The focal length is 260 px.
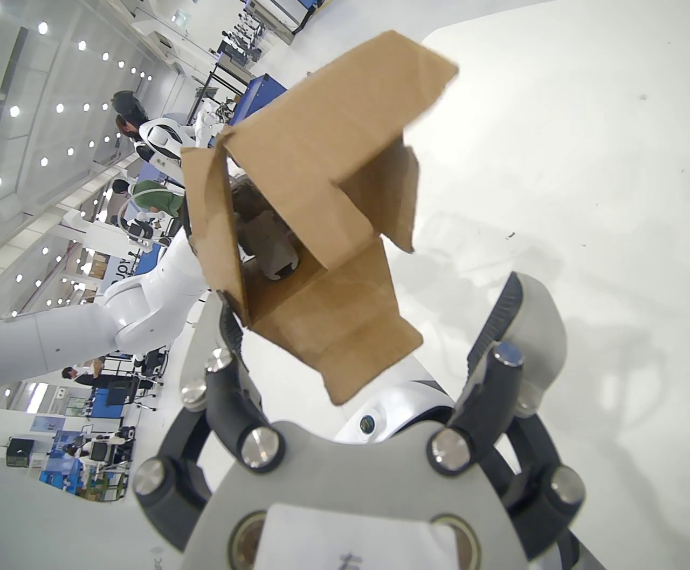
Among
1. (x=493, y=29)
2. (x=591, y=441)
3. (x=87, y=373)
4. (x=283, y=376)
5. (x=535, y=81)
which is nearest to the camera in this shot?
(x=591, y=441)

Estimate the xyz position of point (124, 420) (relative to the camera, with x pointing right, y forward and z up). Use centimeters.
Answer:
(-345.0, 354.1, -230.8)

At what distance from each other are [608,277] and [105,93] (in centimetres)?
782.9

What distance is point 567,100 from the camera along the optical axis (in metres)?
0.33

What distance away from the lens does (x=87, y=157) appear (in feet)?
16.27

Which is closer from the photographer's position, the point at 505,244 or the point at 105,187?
the point at 505,244

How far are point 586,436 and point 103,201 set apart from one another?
7.15 m

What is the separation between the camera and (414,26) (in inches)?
78.24

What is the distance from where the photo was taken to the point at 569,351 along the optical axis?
0.25 meters

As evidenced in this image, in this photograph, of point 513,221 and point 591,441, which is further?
point 513,221

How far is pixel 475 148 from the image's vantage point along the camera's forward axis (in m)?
0.41

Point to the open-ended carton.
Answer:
(318, 179)

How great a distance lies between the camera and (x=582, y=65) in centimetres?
32.9

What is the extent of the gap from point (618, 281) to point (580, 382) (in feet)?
0.34

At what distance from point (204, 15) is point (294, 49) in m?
2.01

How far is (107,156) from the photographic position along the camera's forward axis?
531.3 centimetres

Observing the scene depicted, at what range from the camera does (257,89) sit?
119.5 cm

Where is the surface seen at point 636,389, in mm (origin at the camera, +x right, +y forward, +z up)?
(247, 208, -107)
